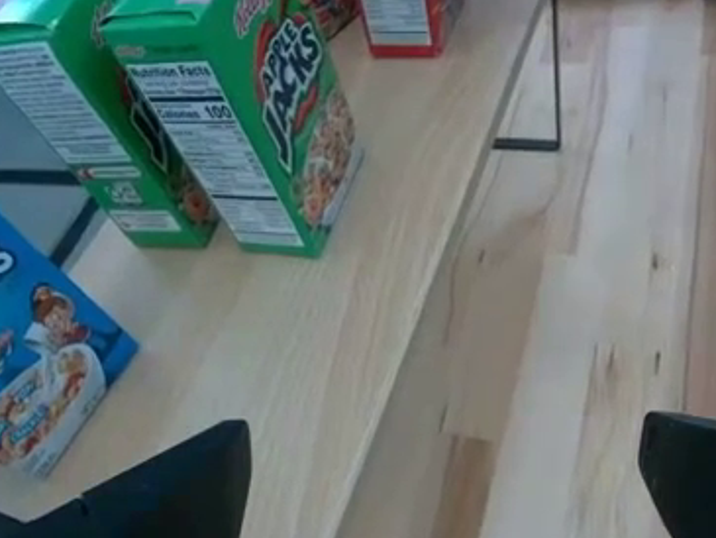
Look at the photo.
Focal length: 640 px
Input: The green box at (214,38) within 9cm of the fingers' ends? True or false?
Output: false
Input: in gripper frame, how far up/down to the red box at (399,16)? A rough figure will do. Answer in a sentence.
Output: For the arm to point straight at the red box at (399,16), its up/down shift in the gripper's own frame is 10cm up.
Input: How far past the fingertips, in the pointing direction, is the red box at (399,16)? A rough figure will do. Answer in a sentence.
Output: The approach-axis offset between the TCP and the red box at (399,16) is 29cm.
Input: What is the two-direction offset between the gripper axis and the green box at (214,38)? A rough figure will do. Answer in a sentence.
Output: The alignment correction needed for the green box at (214,38) in the gripper frame is 7cm left and 8cm up.
